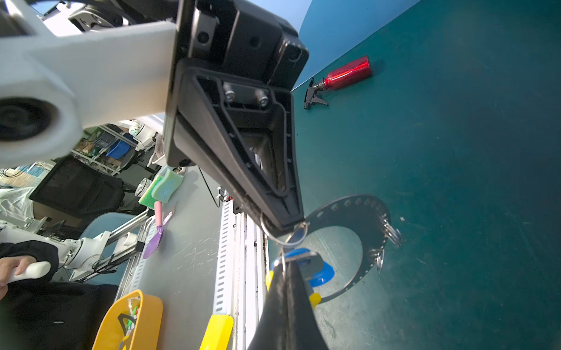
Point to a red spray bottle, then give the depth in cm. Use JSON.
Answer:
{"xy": [347, 72], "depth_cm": 50.0}

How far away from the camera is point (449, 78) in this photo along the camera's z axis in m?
0.375

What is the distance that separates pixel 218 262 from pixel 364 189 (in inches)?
14.39

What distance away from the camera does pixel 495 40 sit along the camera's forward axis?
35.5 cm

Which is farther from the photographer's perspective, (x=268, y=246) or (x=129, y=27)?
(x=268, y=246)

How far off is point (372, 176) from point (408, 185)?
5.9cm

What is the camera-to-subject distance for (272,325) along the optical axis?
6.8 centimetres

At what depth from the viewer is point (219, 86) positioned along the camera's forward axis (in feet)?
0.312

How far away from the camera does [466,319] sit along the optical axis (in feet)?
0.789

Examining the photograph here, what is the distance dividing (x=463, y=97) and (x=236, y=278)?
0.546 metres

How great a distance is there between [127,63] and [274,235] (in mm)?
102

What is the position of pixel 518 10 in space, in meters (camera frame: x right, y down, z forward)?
(0.456, -0.294, 0.353)

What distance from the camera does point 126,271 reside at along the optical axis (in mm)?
726

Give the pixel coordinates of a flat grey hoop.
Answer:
(363, 208)

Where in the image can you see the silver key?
[307, 259]

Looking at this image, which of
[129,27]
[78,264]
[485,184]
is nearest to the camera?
[129,27]

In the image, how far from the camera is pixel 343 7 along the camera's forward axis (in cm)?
53.6

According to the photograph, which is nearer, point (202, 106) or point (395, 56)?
point (202, 106)

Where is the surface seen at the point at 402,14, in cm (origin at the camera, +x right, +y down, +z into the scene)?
(34.7, -42.7, 53.1)

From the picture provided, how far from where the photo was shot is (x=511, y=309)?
0.226 meters
